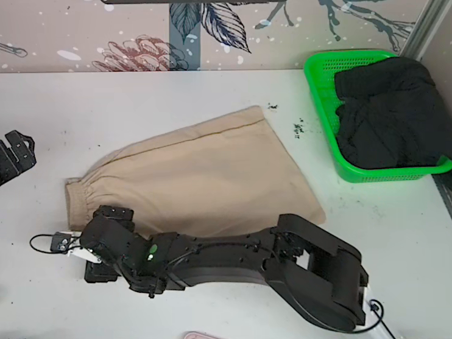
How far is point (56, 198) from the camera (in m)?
0.982
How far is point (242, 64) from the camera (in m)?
1.244
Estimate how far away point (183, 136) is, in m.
1.083
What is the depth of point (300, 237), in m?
0.535
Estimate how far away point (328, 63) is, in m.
1.156
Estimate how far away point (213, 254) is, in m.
0.590
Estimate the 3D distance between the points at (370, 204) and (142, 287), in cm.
58.1
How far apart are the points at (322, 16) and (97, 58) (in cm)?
60.9
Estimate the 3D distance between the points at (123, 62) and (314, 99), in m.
0.519
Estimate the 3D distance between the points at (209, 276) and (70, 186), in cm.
46.3
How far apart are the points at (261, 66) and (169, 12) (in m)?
0.316
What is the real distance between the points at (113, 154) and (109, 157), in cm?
1.1
